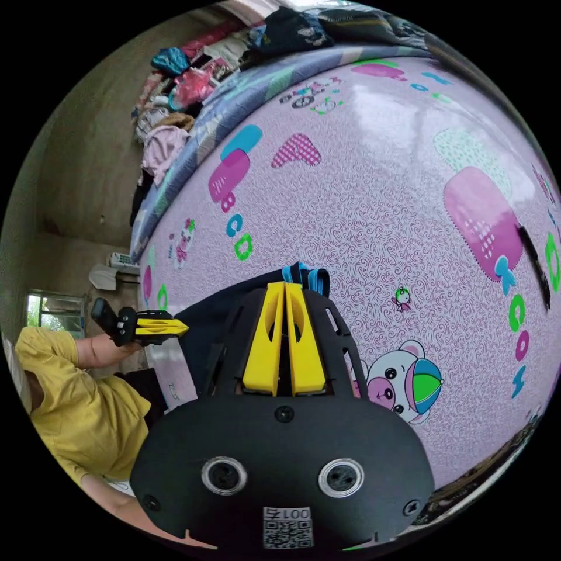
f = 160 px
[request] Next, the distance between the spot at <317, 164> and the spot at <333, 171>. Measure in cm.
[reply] About 4.8 cm.
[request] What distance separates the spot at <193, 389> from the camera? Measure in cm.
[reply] About 46.9 cm.
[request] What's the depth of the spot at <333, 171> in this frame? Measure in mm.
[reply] About 274 mm.
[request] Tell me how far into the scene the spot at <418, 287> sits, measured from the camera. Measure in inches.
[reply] About 7.8 in.
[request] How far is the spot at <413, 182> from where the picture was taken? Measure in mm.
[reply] About 196 mm.
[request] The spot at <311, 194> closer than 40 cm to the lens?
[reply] Yes.
